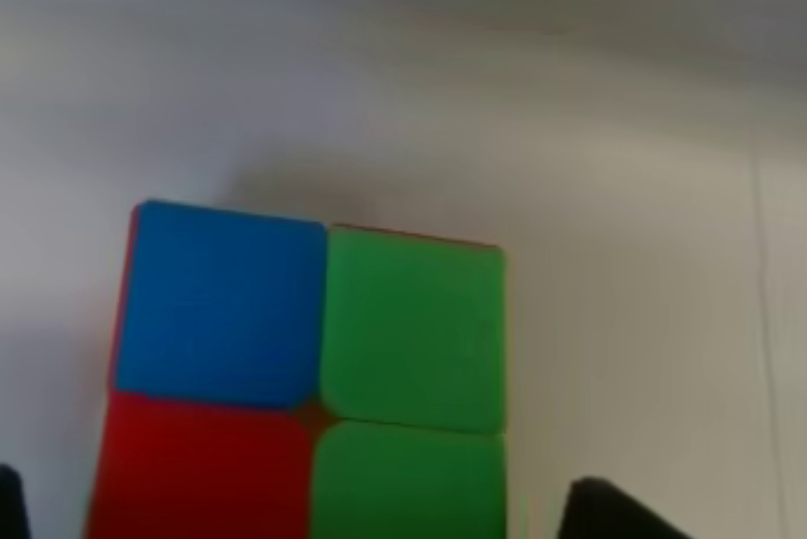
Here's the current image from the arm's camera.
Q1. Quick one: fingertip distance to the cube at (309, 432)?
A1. 0.4 in

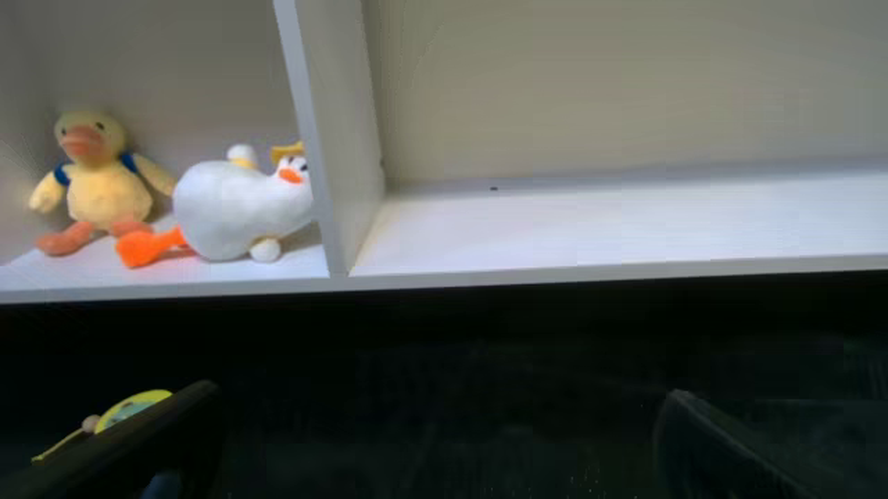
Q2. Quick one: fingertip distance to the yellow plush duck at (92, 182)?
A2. 17.6 in

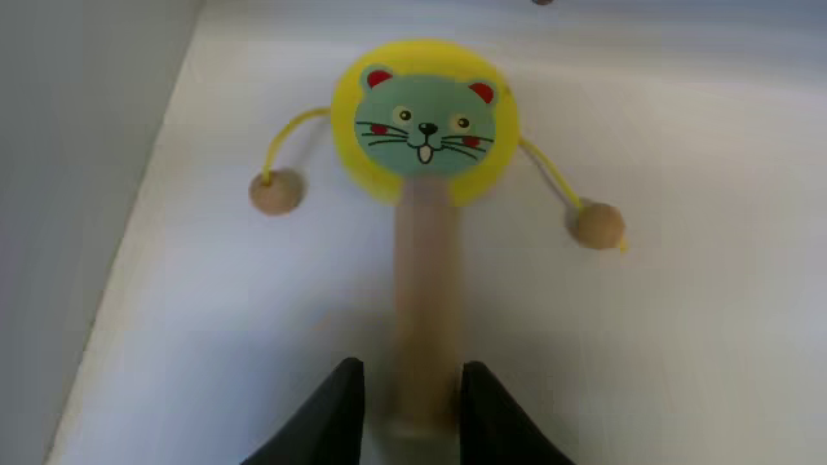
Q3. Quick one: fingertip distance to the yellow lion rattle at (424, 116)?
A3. 2.3 in

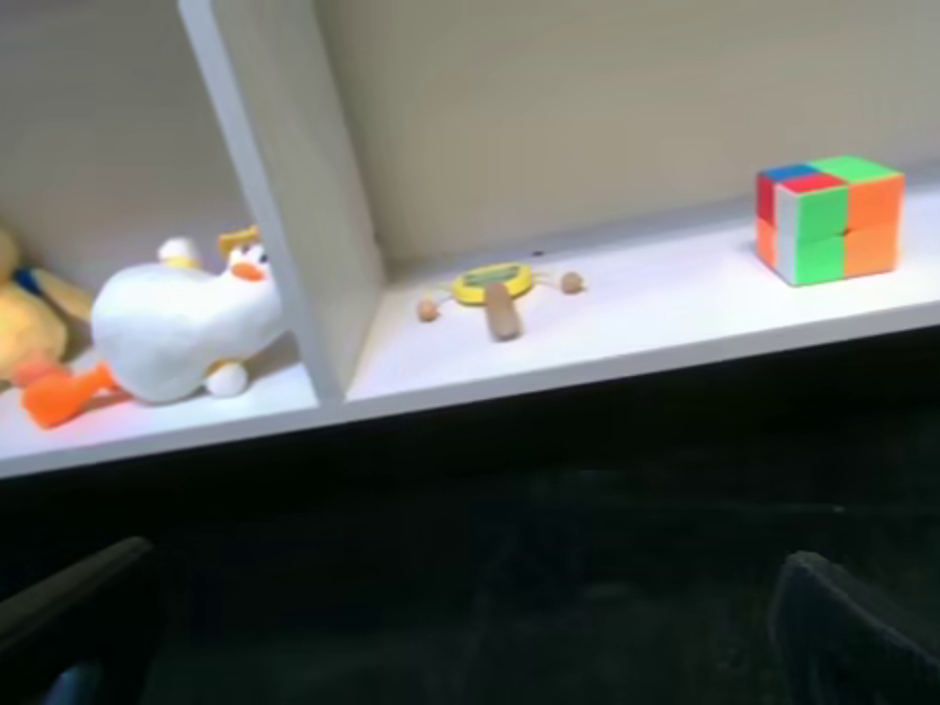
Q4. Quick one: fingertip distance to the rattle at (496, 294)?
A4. 11.1 in

